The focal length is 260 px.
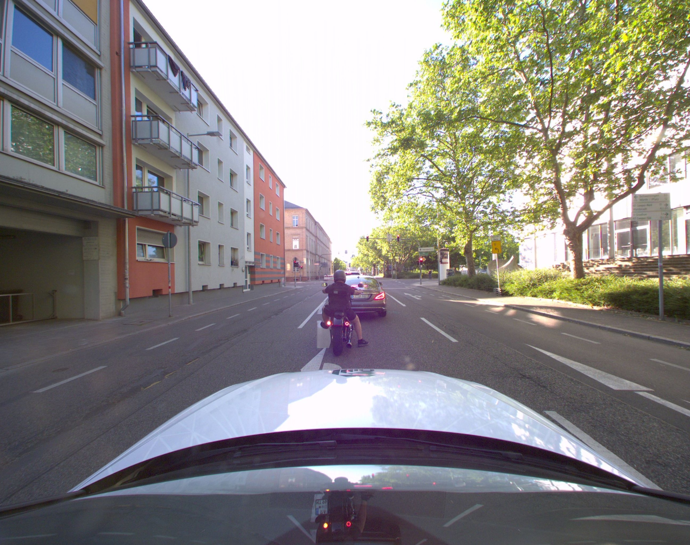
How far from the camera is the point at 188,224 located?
469 inches

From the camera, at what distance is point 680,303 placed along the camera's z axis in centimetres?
702

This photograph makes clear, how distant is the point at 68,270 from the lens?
9.09m

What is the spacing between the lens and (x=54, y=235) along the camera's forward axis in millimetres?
9063

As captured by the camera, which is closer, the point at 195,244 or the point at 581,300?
the point at 581,300

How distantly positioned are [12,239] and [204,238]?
676cm

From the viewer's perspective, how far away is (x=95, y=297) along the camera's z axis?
888 centimetres

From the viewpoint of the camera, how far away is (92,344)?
6279 millimetres

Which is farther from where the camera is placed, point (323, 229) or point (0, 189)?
point (323, 229)

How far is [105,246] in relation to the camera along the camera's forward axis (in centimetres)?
905

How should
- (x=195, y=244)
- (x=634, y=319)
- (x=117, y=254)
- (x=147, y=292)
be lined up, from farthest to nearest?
(x=195, y=244)
(x=147, y=292)
(x=117, y=254)
(x=634, y=319)

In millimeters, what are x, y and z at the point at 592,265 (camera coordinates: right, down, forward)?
(16959, -359, 18073)

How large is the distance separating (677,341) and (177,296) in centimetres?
1700

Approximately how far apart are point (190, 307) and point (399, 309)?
9777 mm

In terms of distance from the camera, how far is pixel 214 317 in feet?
32.1

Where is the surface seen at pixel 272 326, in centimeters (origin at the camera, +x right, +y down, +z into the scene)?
(-233, 165, 776)

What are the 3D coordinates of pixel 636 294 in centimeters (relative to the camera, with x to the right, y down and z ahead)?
(914, 74, 823)

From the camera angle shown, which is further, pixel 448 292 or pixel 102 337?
pixel 448 292

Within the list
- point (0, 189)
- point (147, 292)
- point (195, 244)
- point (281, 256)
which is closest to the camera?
point (0, 189)

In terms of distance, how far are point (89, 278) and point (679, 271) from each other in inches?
995

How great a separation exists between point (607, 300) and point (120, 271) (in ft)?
57.2

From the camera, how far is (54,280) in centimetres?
907

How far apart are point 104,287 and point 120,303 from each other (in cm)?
86
